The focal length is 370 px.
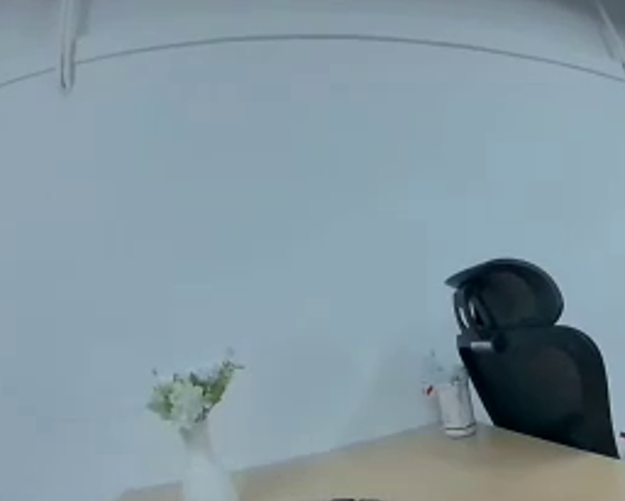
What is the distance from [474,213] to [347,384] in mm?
708

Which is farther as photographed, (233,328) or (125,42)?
(125,42)

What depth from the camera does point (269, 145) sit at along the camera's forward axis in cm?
115.7

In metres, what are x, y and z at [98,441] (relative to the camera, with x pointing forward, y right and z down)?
(0.861, -0.601, 0.489)

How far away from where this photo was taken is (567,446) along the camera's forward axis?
0.56 metres

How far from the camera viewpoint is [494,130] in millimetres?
1296

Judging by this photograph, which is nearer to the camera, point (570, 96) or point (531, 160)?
point (531, 160)

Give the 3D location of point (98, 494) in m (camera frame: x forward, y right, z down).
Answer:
(0.815, -0.615, 0.635)

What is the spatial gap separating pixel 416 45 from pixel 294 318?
1.16 metres

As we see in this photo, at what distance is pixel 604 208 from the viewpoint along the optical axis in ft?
4.21

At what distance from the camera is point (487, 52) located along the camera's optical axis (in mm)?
1421

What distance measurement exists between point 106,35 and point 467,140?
135.9cm

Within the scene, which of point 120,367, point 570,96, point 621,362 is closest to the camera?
point 120,367

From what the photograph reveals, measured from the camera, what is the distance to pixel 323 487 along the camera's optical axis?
2.116 feet

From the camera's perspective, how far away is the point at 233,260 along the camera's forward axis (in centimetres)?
104.1

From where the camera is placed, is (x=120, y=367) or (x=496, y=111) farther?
(x=496, y=111)

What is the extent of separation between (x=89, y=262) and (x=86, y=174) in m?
0.28

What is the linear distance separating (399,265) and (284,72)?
2.494 ft

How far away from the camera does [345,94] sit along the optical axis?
1.25m

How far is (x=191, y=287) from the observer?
1.01m

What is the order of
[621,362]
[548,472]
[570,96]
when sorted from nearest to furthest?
[548,472] < [621,362] < [570,96]

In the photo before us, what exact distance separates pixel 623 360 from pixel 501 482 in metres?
1.09

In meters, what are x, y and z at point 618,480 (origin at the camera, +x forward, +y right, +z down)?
(0.371, 0.463, 0.333)
